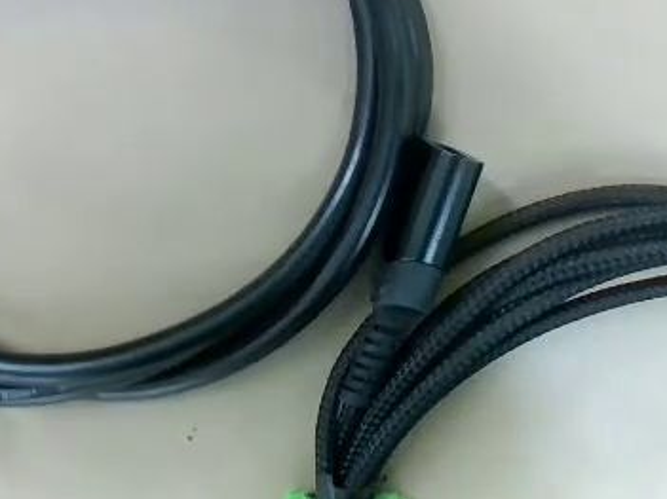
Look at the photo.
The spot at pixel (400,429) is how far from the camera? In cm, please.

Approximately 13.4 cm.

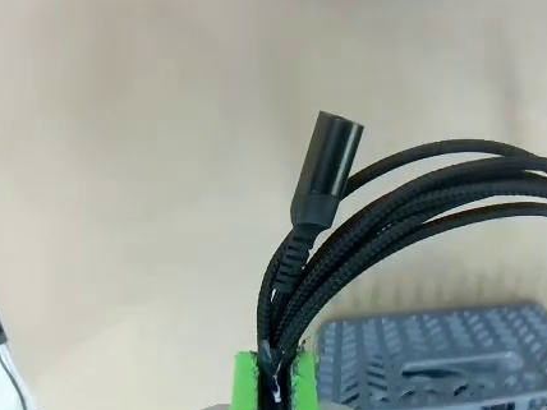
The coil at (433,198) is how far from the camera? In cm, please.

Approximately 12.8 cm.

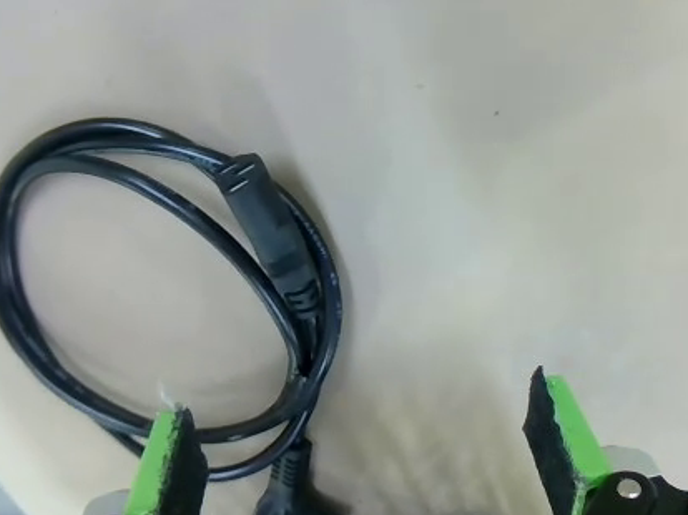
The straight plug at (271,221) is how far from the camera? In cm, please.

Approximately 18.6 cm.

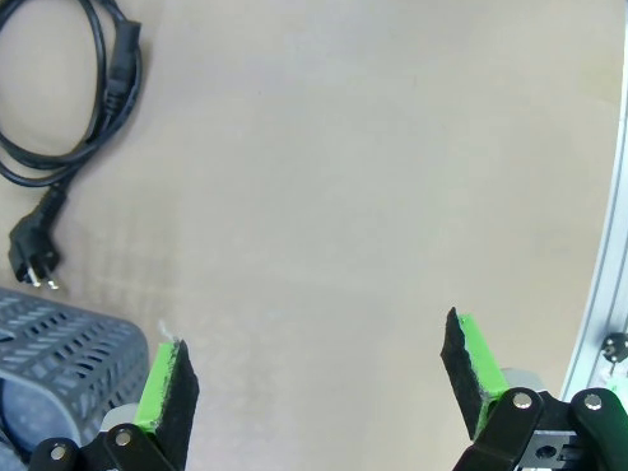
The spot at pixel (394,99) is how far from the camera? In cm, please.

Approximately 28.1 cm.

